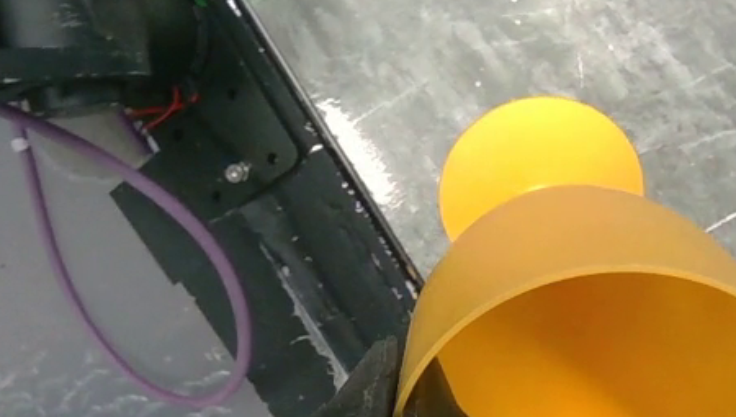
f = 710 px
Depth to pixel <337, 360>, please.
=> About 40.8 cm
Depth to pixel <255, 116>, please.
=> About 39.4 cm
Depth to pixel <723, 344>, please.
=> About 13.9 cm
Depth to pixel <622, 143>, please.
=> About 25.7 cm
Depth to pixel <725, 28>, please.
=> About 33.2 cm
Depth to pixel <558, 313>, please.
=> About 16.9 cm
Tell me the distance from the camera to pixel <40, 247>.
=> About 45.1 cm
What is the distance between pixel <40, 247> and pixel <723, 344>, measured point to point?
=> About 41.5 cm
